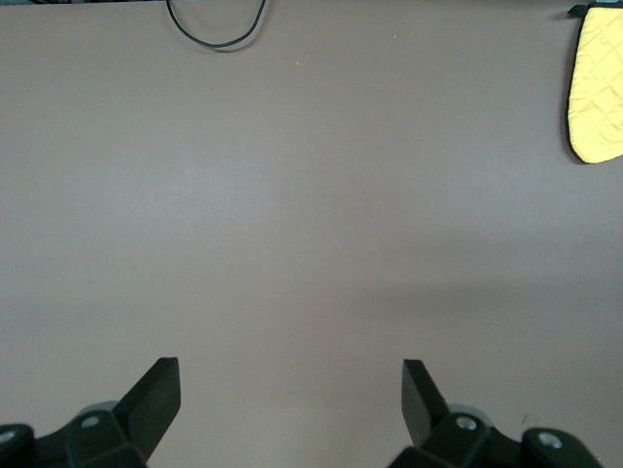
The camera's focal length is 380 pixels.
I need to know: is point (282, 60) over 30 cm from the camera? Yes.
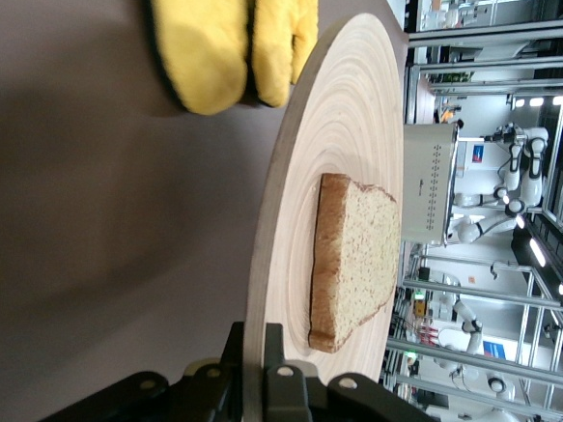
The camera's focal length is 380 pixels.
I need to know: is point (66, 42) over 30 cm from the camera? No.
